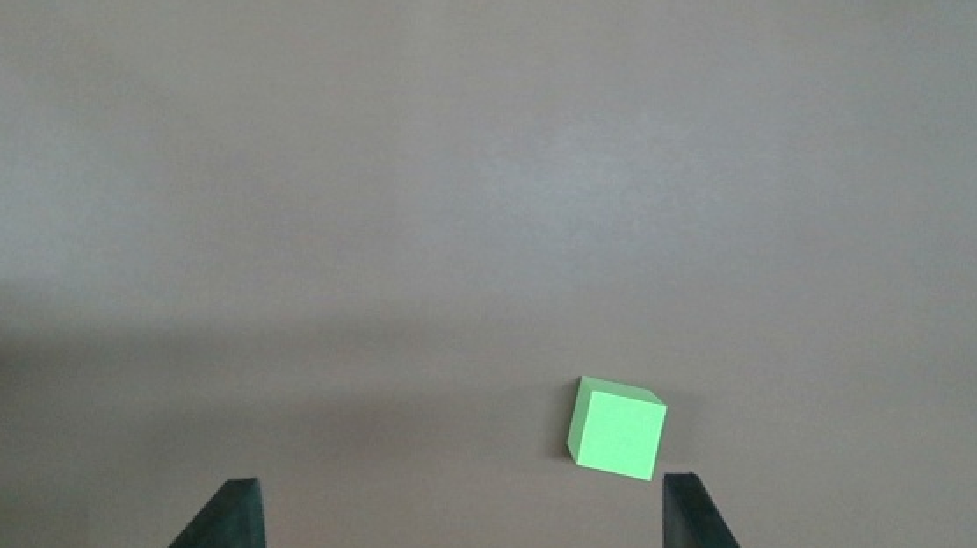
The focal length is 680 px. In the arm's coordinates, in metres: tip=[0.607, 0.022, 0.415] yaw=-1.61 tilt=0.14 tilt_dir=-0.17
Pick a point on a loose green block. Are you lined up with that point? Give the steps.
Loose green block: at (617, 429)
Spot straight below the gripper: (484, 320)
Gap right in the image ~ 0.103 m
Gap up in the image ~ -0.081 m
Image right, in the arm's axes = (cos(yaw), sin(yaw)) = (cos(-1.61), sin(-1.61)) = (-0.039, -0.999)
Image up, in the arm's axes = (-sin(yaw), cos(yaw)) = (0.999, -0.039)
Move = gap right * image right + gap up * image up = 0.103 * (-0.039, -0.999) + (-0.081) * (0.999, -0.039) = (-0.085, -0.100) m
Goal = tip + move = (0.607, 0.022) + (-0.085, -0.100) = (0.522, -0.078) m
Length of the move = sqrt((-0.085)**2 + (-0.100)**2) = 0.131 m
Lined up (within 0.02 m)? 0.131 >= 0.02, so no
